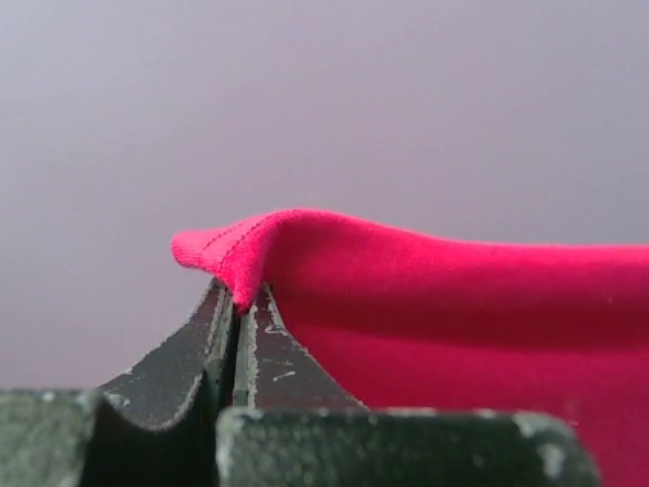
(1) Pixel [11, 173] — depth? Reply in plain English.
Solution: The picture puts pixel [11, 173] at a depth of 611 millimetres.
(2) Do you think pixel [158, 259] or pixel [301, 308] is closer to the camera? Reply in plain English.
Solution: Out of pixel [158, 259] and pixel [301, 308], closest to the camera is pixel [301, 308].
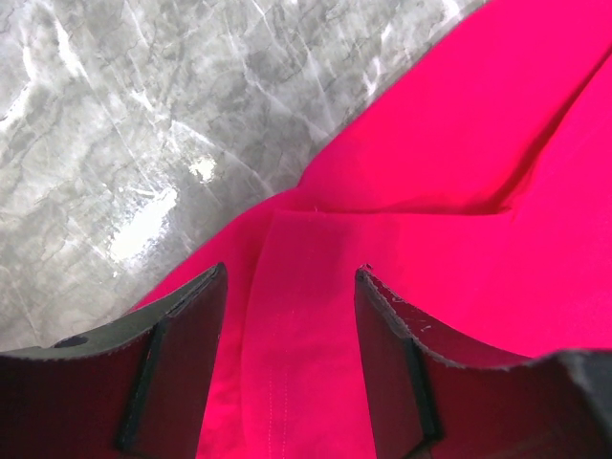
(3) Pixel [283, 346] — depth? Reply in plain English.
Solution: The picture puts pixel [283, 346] at a depth of 186 millimetres.
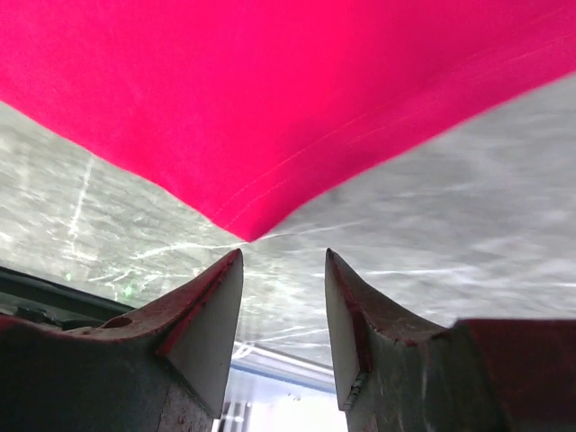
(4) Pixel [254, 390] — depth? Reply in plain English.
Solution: The picture puts pixel [254, 390] at a depth of 461 millimetres.
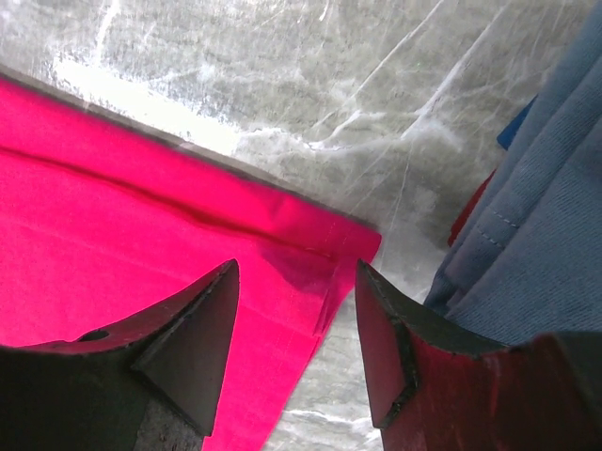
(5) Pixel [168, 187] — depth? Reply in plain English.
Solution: The picture puts pixel [168, 187] at a depth of 167 millimetres.
